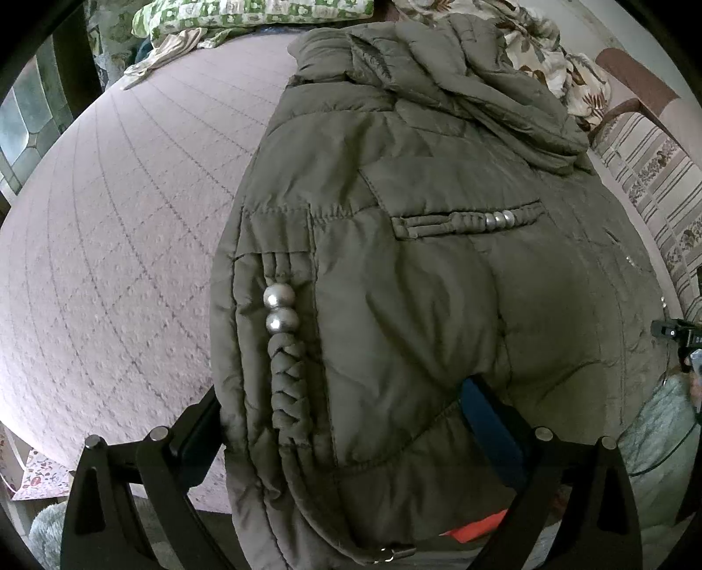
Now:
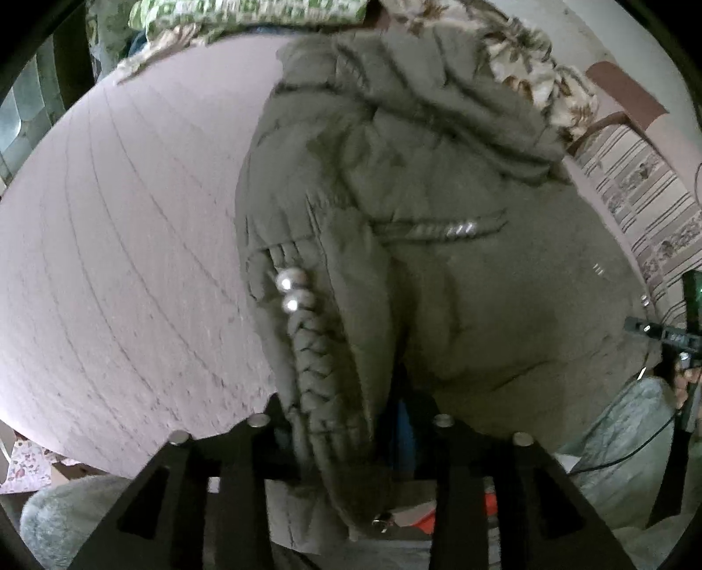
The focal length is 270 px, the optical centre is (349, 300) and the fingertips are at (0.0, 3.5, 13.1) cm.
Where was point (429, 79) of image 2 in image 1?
[451, 67]
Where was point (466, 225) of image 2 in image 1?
[505, 214]
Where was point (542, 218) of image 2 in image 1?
[575, 207]
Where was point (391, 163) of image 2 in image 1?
[416, 153]
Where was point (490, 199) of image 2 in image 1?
[524, 188]
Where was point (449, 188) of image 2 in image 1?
[481, 177]
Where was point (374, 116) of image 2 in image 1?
[395, 106]
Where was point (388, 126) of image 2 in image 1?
[411, 116]
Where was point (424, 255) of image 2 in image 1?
[459, 249]
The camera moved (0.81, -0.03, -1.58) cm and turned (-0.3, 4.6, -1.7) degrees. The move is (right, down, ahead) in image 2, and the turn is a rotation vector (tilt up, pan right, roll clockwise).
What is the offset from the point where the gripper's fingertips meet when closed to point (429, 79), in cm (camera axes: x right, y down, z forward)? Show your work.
In image 1: (451, 67)
Lens distortion: too large to triangulate
Estimated depth ≈ 18.8 cm
Right of the camera ≈ 7.8 cm
Down from the camera ≈ -21.6 cm
From the fingertips = (right, down, depth) - fingertips = (7.8, -21.6, 18.8) - (0.0, 3.5, 13.1) = (7.8, -25.1, 5.7) cm
Would the fingertips close on that exact spot? no
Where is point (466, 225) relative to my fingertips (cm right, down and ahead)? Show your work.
In image 1: (505, 214)
Lens distortion: too large to triangulate
Estimated depth ≈ 16.3 cm
Right of the camera ≈ 7.8 cm
Down from the camera ≈ -5.0 cm
From the fingertips = (right, down, depth) - fingertips = (7.8, -5.0, 16.3) - (0.0, 3.5, 13.1) = (7.8, -8.5, 3.2) cm
Would the fingertips close on that exact spot? no
